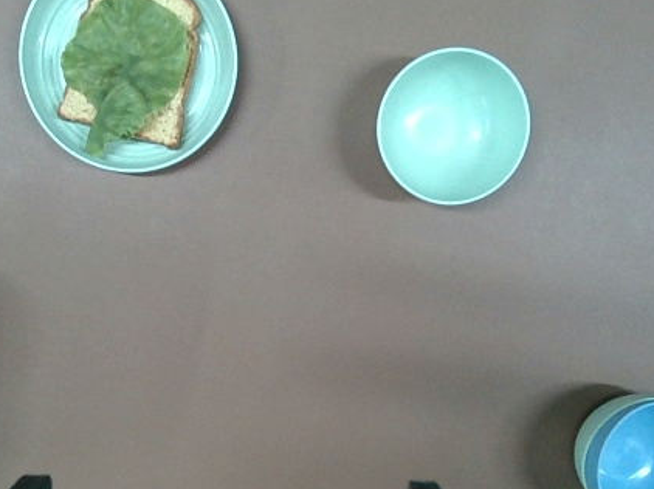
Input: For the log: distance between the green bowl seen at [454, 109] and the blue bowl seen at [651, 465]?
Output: Around 42 cm.
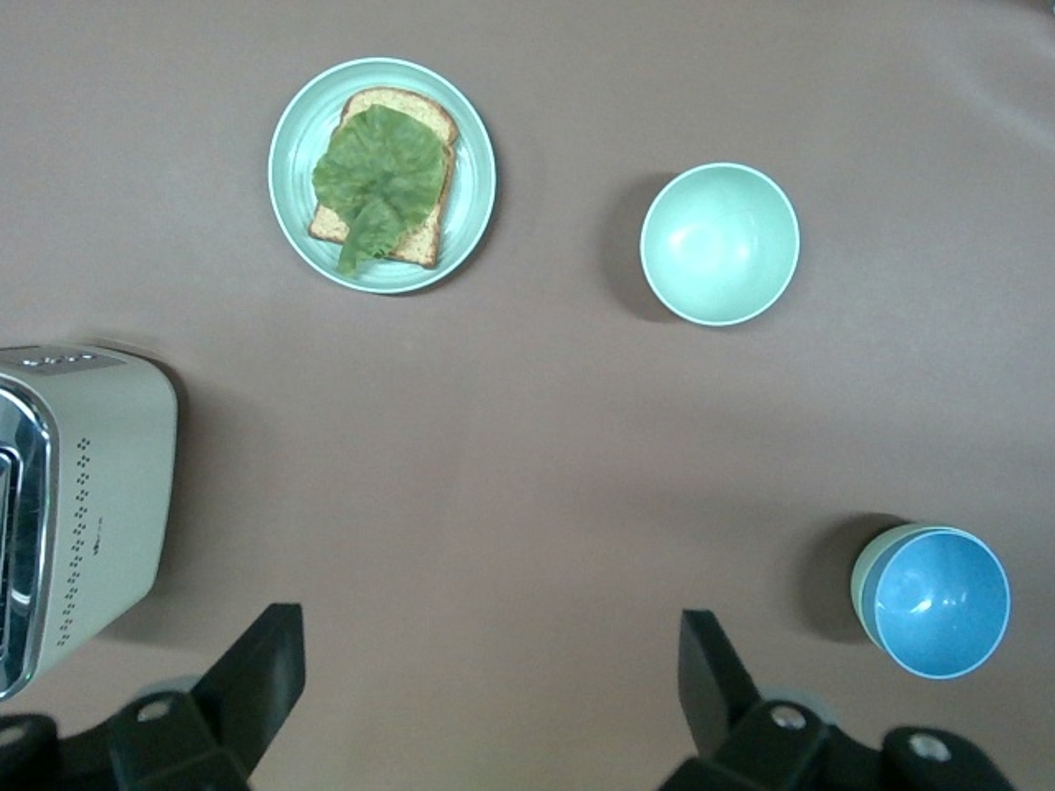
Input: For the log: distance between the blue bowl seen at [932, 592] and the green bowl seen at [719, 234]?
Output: Around 41 cm.
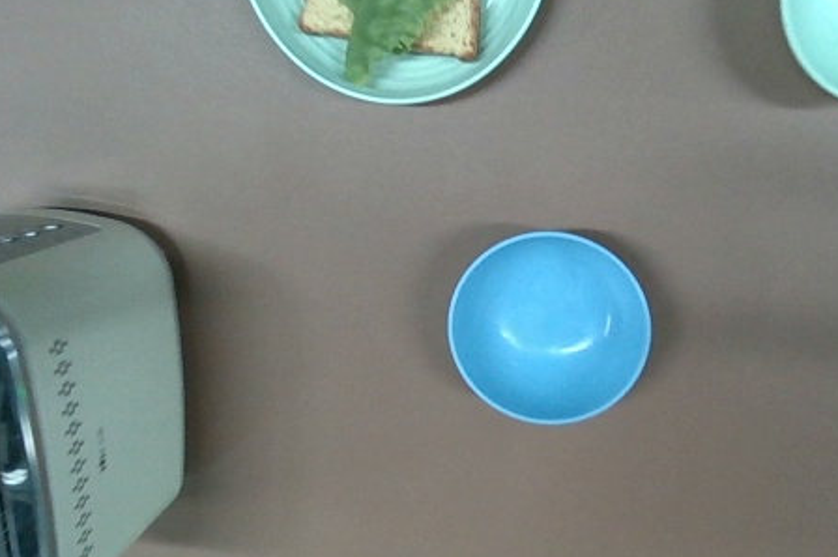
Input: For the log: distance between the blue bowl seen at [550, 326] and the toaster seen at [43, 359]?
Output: Around 32 cm.
